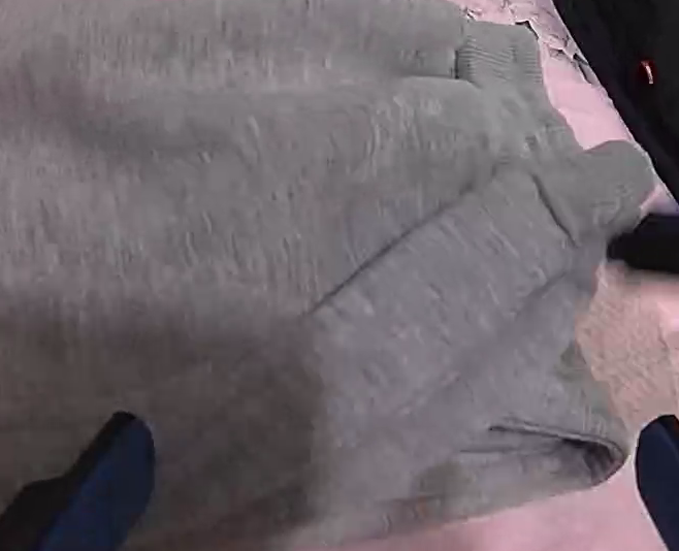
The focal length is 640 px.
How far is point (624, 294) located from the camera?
0.347m

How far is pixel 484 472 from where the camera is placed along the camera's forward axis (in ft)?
0.679

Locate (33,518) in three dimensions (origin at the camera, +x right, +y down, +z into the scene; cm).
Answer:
(-4.6, 3.7, 8.3)

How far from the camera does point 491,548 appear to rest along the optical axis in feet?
0.673

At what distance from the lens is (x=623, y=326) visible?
12.88 inches

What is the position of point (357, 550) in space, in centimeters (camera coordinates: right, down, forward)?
(0.4, 8.7, 18.7)

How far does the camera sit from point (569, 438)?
207mm

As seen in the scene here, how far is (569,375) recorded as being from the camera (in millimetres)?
211

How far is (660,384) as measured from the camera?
310 mm

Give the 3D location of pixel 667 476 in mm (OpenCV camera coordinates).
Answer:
(59, 37, 100)

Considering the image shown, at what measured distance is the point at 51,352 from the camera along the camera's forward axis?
5.41 inches

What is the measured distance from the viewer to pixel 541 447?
210 millimetres

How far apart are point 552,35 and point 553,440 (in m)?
0.433
